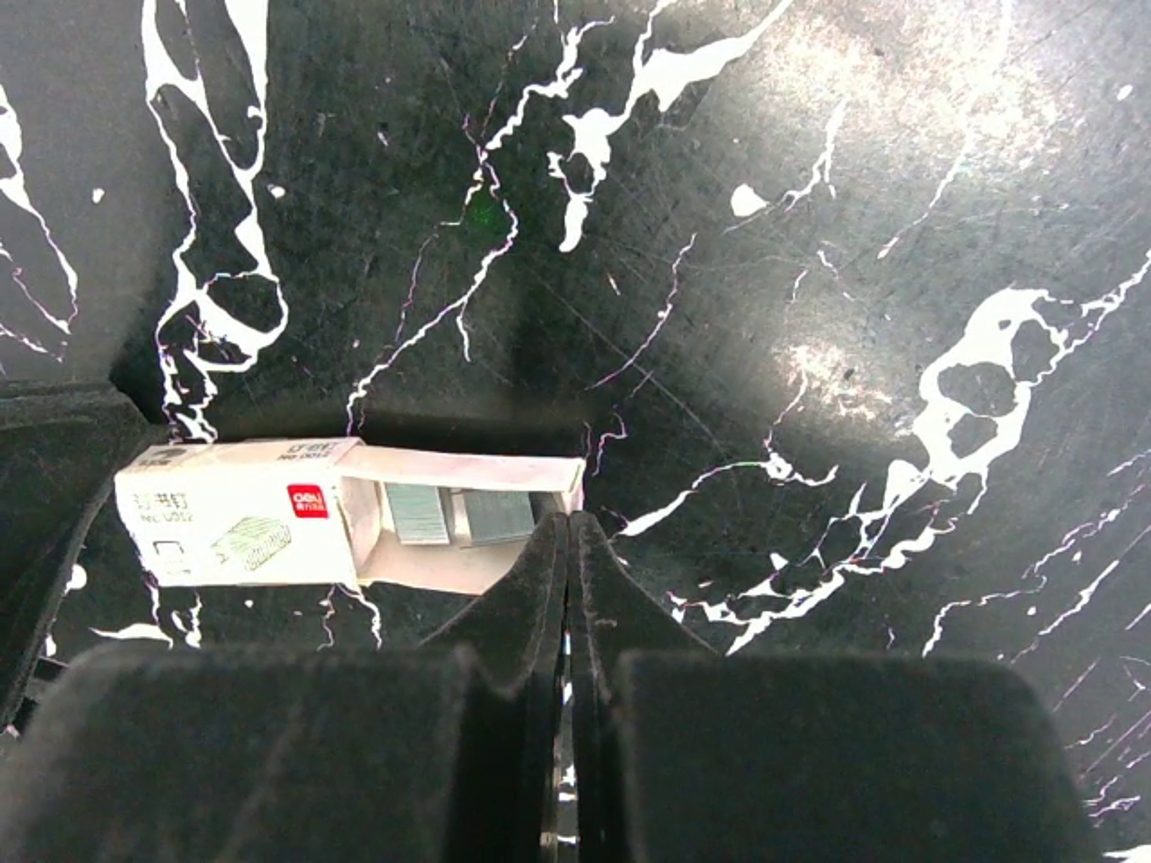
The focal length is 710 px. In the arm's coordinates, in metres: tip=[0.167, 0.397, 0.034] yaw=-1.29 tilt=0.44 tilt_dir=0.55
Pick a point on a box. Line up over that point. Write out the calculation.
Box: at (243, 513)
Going straight down, the gripper lands at: (579, 492)
Error right in the picture ≈ -0.070 m
Error up in the picture ≈ 0.002 m
Picture right, in the arm's axes = (cos(yaw), sin(yaw)) = (cos(-1.29), sin(-1.29)) = (0.277, -0.961)
Picture up, in the arm's axes = (-sin(yaw), cos(yaw)) = (0.961, 0.277)
Move = error right × picture right + error up × picture up = -0.070 × (0.277, -0.961) + 0.002 × (0.961, 0.277) = (-0.017, 0.068) m
Target = tip + move = (0.167, 0.397) + (-0.017, 0.068) = (0.150, 0.465) m
Distance to move = √((-0.017)² + 0.068²) = 0.070 m
Lined up already (within 0.02 m)? 0.070 ≥ 0.02, so no
